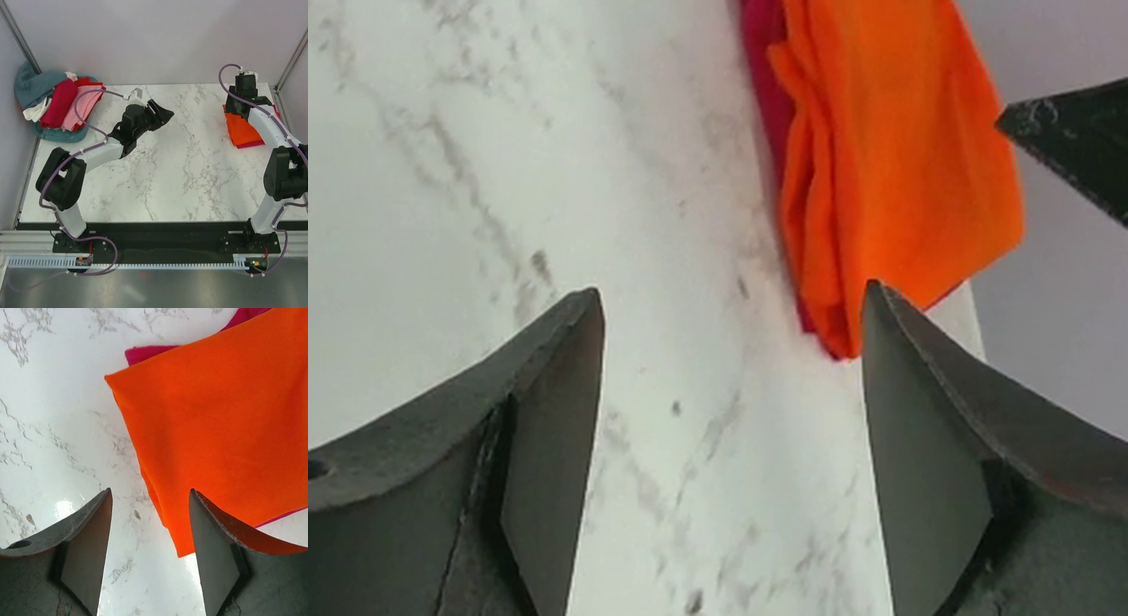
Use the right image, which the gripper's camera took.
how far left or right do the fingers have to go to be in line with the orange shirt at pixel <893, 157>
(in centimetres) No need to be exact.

Right 9 centimetres.

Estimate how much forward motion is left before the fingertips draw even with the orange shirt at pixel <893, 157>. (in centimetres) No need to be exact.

26 centimetres.

